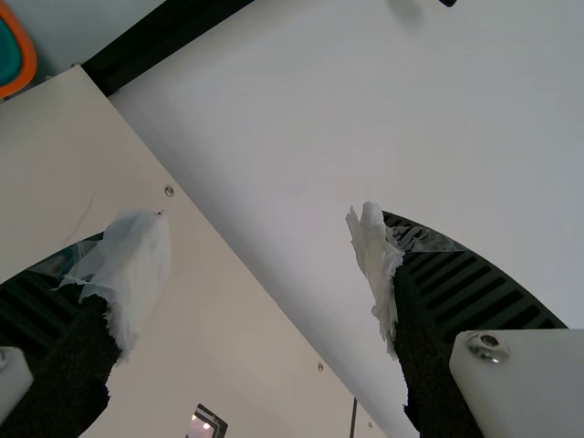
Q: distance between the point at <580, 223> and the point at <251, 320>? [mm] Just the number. 446
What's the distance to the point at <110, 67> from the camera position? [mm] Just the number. 384
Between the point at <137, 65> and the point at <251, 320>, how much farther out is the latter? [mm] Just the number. 147
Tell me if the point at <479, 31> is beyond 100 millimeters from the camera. yep
